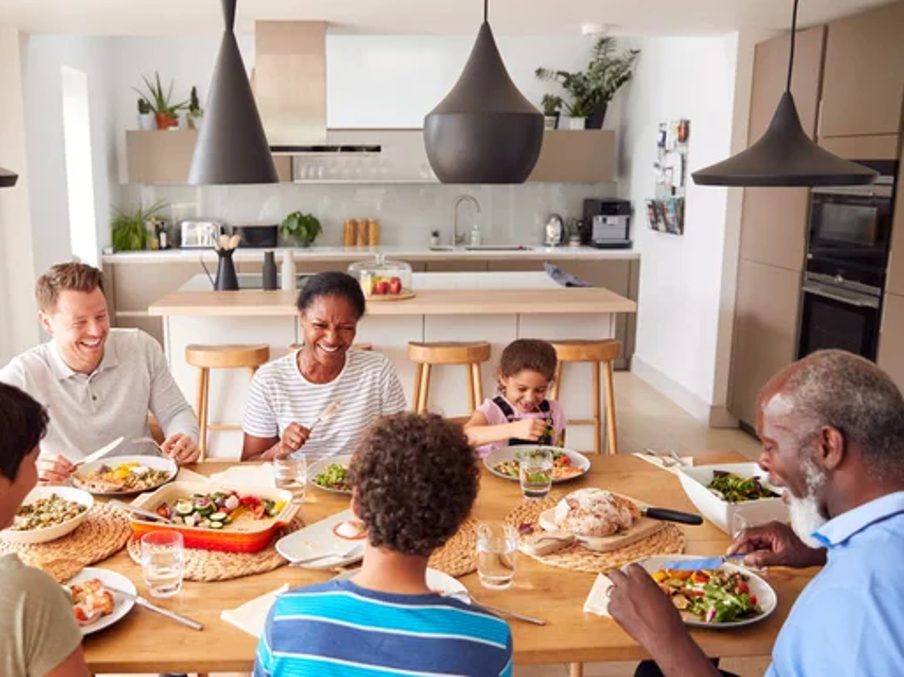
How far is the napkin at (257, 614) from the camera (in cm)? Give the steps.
Opposite edges: (220, 617), (289, 588)
Actual size ≈ 14.0 cm
Apparent size = √((289 − 220)² + (617 − 588)²) = 75 px
Focal length ≈ 850 px
Depth = focal length × actual size / apparent size = 850 × 14.0 / 75 = 158.7 cm
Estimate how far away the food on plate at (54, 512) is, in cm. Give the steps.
Opposite edges: (11, 529), (79, 502)
Actual size ≈ 17.1 cm
Apparent size = √((79 − 11)² + (529 − 502)²) = 73 px
Depth = focal length × actual size / apparent size = 850 × 17.1 / 73 = 199.1 cm
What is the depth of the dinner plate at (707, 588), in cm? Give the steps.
Opposite edges: (645, 570), (775, 592)
Actual size ≈ 26.0 cm
Apparent size = √((775 − 645)² + (592 − 570)²) = 132 px
Depth = focal length × actual size / apparent size = 850 × 26.0 / 132 = 167.4 cm
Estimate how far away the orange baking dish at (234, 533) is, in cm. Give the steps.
Opposite edges: (132, 503), (296, 516)
Actual size ≈ 36.0 cm
Apparent size = √((296 − 132)² + (516 − 503)²) = 165 px
Depth = focal length × actual size / apparent size = 850 × 36.0 / 165 = 185.5 cm
